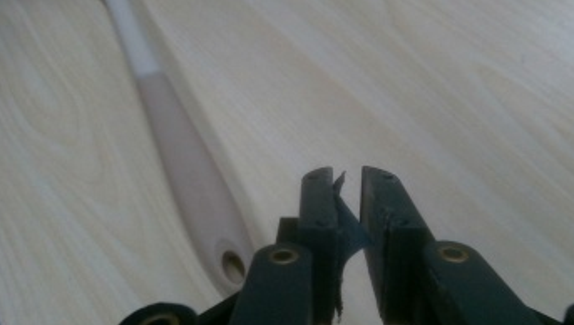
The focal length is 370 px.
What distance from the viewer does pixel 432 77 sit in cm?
19.6

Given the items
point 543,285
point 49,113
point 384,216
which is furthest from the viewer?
point 49,113

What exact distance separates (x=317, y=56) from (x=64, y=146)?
0.475ft

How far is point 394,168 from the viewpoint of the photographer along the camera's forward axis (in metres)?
0.175

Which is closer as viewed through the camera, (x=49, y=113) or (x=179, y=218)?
(x=179, y=218)

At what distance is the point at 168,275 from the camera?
0.537 ft

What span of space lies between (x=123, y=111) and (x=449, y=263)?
19.0 cm

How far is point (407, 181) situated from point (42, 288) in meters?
0.172

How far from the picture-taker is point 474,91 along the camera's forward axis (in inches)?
7.44

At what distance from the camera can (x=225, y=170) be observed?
0.184 m

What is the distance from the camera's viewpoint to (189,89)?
0.208m

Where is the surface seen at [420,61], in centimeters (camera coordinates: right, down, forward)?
(7.6, -5.7, 20.1)

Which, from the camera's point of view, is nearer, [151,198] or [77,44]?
[151,198]

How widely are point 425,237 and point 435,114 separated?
129 mm

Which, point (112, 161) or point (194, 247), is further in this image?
point (112, 161)

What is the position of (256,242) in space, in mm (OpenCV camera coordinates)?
(-13, 36, 166)

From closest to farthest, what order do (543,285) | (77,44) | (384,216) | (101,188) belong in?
(384,216) → (543,285) → (101,188) → (77,44)

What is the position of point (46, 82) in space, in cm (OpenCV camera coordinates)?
(-13.8, -4.6, 22.1)

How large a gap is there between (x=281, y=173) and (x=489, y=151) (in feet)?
0.339

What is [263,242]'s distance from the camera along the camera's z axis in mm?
166

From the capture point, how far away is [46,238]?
0.583ft

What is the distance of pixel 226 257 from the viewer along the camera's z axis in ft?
0.529

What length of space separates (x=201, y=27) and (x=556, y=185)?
21.2 cm
